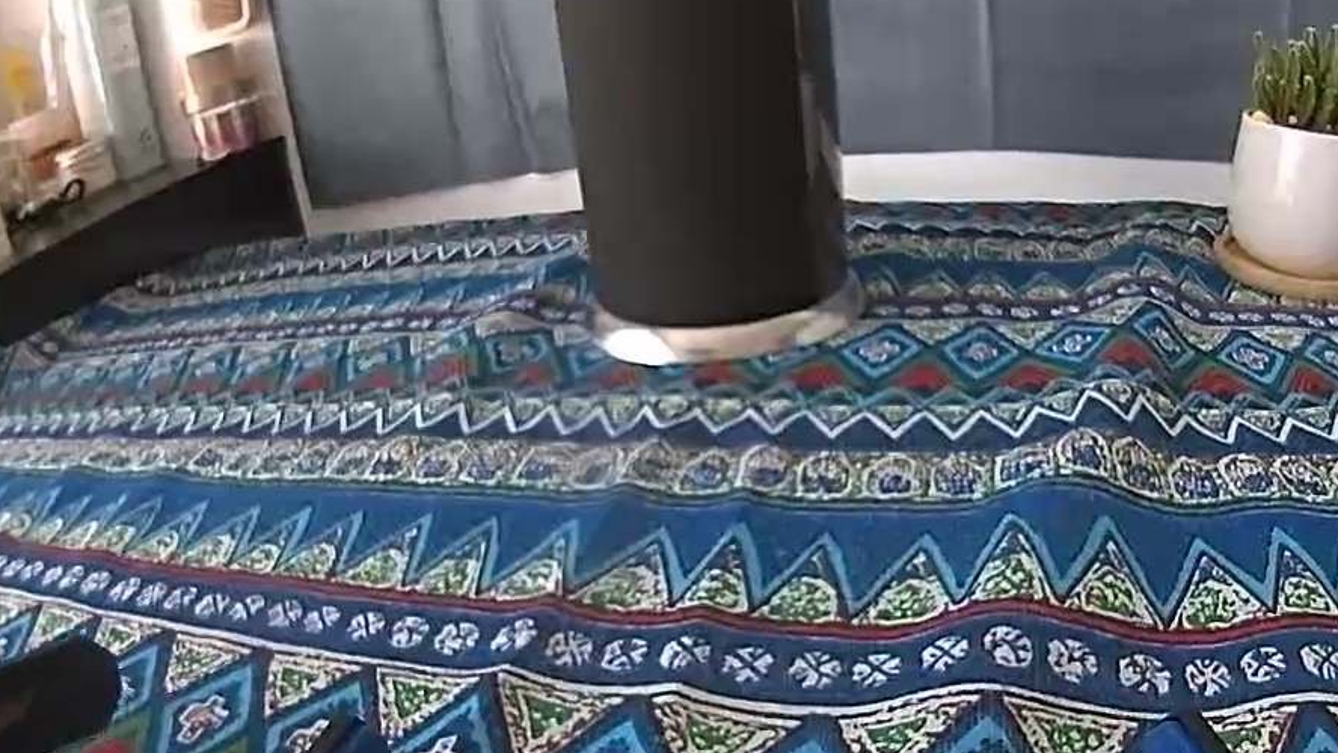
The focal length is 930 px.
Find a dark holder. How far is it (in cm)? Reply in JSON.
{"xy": [693, 26], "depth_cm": 29.1}
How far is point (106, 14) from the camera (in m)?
0.637
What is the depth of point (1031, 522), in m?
0.224
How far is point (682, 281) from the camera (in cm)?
33.8
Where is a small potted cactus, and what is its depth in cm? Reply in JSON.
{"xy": [1304, 210], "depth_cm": 34.1}
